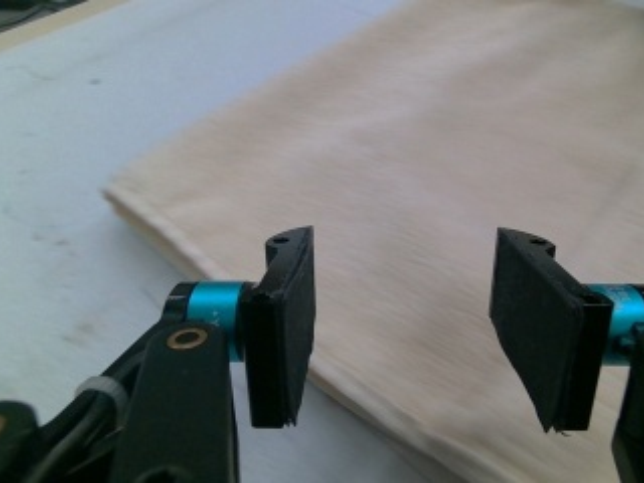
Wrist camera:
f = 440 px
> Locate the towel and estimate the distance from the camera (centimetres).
(500, 129), 24.9 cm
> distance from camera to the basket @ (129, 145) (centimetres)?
no basket visible
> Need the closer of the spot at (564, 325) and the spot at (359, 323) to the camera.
the spot at (564, 325)
